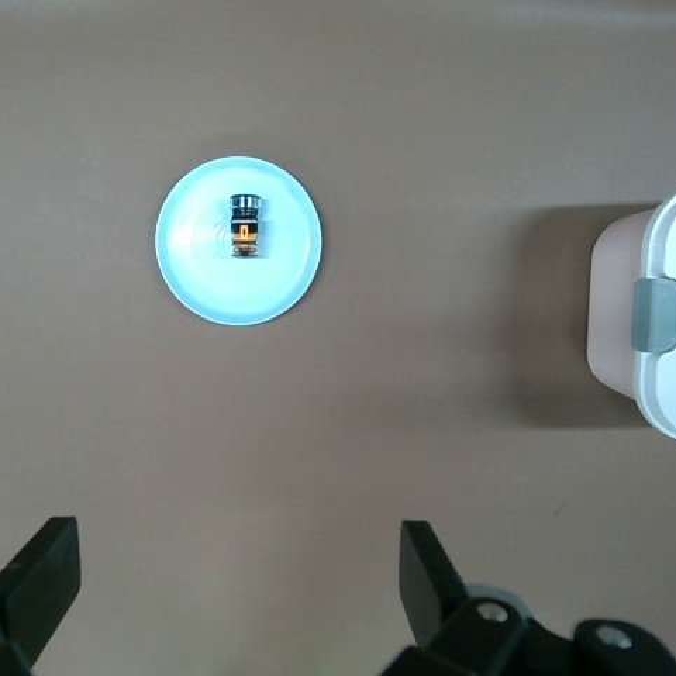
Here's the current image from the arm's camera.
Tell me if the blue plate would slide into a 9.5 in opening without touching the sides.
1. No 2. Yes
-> 2
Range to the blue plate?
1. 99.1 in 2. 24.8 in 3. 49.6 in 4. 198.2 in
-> 2
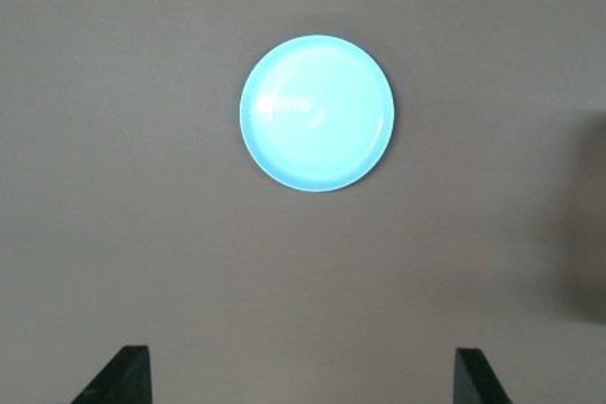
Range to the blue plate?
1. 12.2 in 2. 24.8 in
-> 2
